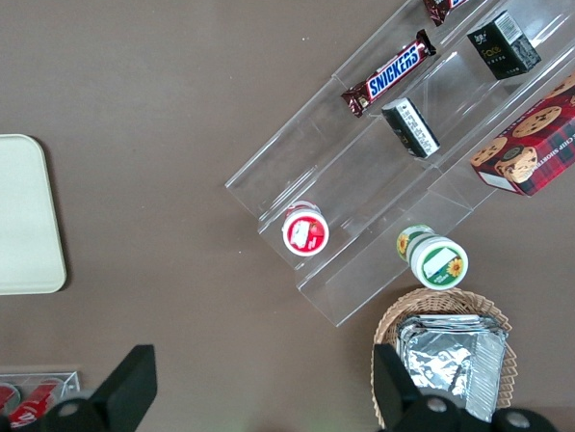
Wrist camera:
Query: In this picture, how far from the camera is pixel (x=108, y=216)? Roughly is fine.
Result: 61 cm.
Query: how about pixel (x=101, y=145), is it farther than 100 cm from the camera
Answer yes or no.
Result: No.
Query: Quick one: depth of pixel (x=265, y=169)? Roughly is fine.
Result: 59 cm.
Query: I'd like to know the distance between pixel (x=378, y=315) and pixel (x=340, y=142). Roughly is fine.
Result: 30 cm.
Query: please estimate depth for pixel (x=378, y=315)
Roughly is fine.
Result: 66 cm.
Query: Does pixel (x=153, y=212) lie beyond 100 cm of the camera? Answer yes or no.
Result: No.
